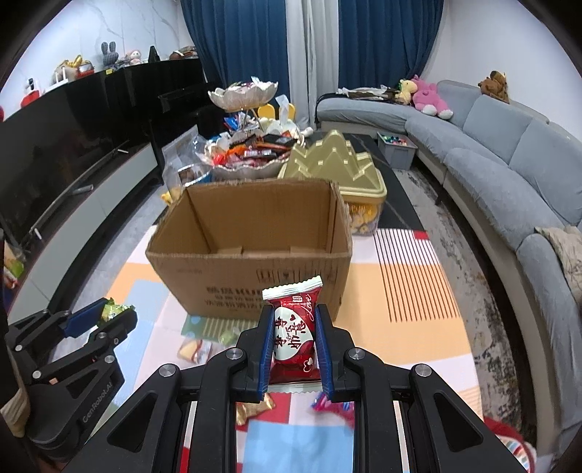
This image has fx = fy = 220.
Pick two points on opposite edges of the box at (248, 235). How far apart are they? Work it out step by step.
Real size ≈ 20.0 cm
Edge pixels: (248, 181), (249, 319)
Apparent size = √((249 - 248)² + (319 - 181)²) = 138 px
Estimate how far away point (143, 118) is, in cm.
121.1
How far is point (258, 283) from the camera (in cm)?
24.0
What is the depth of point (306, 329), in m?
0.11
